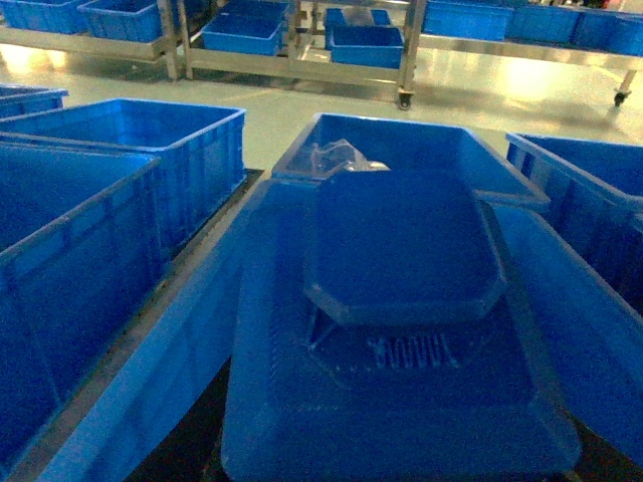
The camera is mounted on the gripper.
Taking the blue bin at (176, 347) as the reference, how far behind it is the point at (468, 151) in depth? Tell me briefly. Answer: Looks like 596 millimeters.
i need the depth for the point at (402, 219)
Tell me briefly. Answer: Approximately 70 millimeters.
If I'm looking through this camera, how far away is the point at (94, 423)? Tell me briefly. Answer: 176 millimeters or so.
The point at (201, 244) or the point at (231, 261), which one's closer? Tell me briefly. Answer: The point at (231, 261), by the look of it.
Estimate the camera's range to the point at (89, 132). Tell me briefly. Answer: Somewhere near 845 millimeters.
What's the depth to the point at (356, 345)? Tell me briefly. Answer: About 63 millimeters.
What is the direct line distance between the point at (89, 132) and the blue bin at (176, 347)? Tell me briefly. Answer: About 801 millimeters.
